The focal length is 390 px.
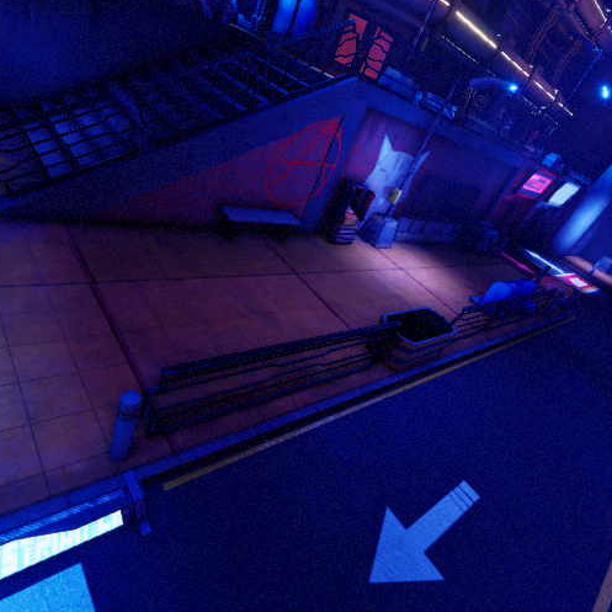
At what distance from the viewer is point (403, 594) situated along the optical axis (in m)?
4.93

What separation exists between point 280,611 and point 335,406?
10.9 feet

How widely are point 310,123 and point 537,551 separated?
10.5 m

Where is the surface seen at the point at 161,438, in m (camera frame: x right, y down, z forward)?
(-1.92, 1.78, 5.21)

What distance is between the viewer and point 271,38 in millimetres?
21828

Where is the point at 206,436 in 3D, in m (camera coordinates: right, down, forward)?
(-1.40, 1.85, 5.50)

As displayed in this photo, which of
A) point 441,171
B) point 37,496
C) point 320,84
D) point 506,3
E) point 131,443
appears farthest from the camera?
point 506,3

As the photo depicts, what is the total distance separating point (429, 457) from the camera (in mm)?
7127

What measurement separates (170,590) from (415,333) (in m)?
6.47

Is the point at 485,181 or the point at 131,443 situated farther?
the point at 485,181

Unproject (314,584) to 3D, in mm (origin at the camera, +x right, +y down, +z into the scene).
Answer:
(105, 3350, 4631)

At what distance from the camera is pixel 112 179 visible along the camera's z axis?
8534 millimetres

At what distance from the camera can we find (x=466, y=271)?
1678 centimetres

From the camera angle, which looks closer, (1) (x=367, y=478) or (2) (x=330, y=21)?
(1) (x=367, y=478)

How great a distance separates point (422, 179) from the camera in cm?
1515

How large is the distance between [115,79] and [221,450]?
1287cm

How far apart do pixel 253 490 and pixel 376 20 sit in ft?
68.5

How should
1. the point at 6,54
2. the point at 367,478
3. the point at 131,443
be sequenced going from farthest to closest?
the point at 6,54, the point at 367,478, the point at 131,443

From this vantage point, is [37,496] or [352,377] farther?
[352,377]

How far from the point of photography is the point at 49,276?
6.93 m

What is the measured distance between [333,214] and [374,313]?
14.8ft

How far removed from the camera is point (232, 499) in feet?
16.7

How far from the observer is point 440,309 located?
1238 cm
